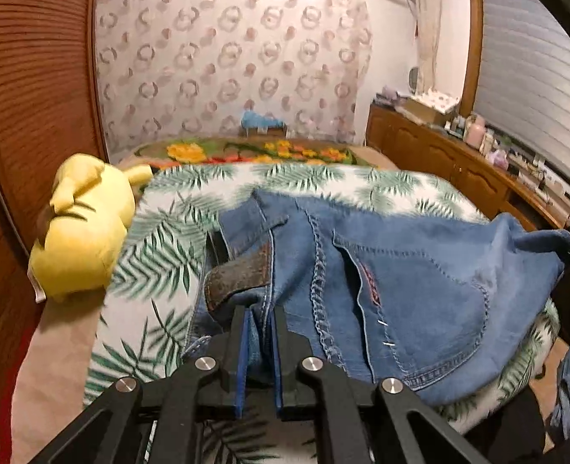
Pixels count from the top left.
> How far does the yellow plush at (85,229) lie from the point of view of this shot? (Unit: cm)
36.2
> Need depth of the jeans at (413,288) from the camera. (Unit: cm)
22.2
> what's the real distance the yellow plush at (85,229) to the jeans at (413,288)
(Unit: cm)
50.0
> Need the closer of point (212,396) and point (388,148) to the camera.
point (212,396)
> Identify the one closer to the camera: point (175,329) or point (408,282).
point (175,329)
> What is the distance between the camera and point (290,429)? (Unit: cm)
13.5
